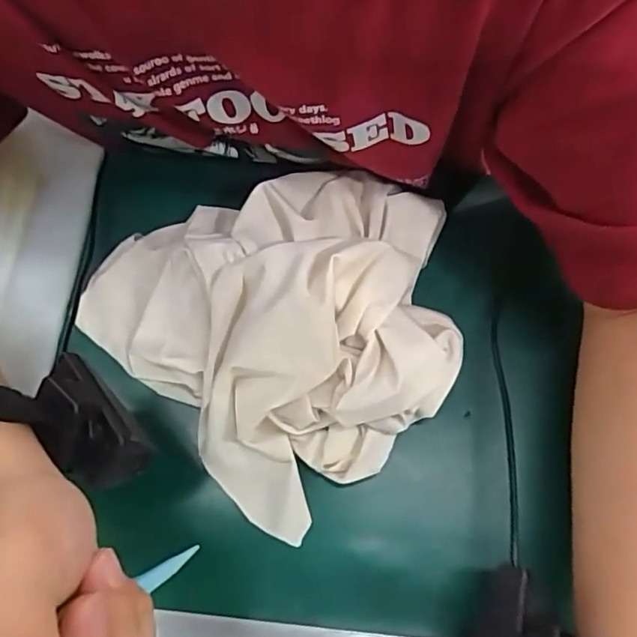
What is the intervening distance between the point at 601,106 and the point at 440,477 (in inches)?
8.75

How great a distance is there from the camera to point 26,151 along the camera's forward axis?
1.262 ft

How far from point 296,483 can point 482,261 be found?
19.6cm

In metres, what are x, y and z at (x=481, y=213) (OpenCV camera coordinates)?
(0.114, -0.074, 0.392)

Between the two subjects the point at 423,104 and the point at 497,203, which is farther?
the point at 497,203

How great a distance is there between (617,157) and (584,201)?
0.025 meters

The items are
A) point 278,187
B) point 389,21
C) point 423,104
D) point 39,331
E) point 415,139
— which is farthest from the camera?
point 39,331

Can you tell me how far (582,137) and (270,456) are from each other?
22.7cm

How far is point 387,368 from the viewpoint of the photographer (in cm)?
30.9

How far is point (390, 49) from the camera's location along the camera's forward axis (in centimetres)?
23.8

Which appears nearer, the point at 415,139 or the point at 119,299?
the point at 415,139

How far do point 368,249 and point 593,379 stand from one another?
0.468 ft

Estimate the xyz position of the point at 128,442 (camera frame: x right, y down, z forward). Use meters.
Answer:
(-0.087, 0.057, 0.256)

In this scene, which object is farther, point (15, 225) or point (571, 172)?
point (15, 225)

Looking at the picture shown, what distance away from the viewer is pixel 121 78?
282mm

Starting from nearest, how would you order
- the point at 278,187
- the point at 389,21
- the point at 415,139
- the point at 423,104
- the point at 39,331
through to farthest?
the point at 389,21
the point at 423,104
the point at 415,139
the point at 278,187
the point at 39,331

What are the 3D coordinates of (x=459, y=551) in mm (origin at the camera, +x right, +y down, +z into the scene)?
(81, 134, 321)

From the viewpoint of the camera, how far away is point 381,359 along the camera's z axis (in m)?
0.311

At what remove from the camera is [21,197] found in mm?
381

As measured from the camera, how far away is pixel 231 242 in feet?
1.082

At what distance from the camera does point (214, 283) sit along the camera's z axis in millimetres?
320

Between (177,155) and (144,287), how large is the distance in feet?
0.371

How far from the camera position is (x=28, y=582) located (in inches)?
5.63
